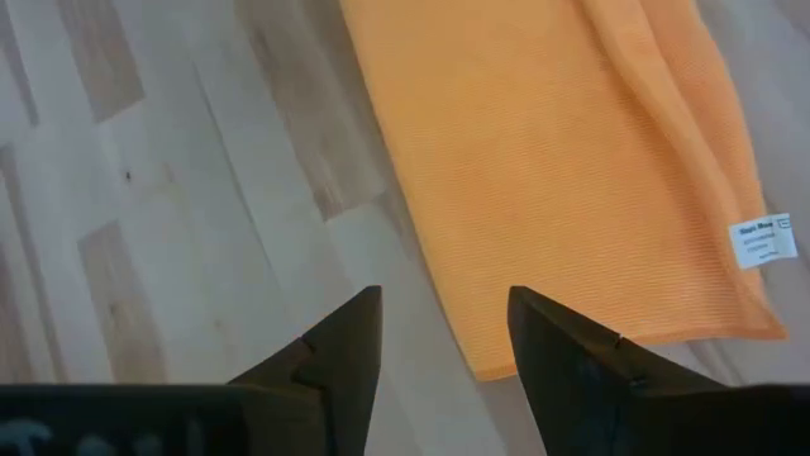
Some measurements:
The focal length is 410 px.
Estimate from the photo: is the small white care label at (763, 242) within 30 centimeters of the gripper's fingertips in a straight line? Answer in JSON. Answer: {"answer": true}
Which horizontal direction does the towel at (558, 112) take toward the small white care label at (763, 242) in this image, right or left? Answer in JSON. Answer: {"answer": "right"}
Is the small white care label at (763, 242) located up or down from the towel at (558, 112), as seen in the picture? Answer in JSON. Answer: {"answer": "down"}
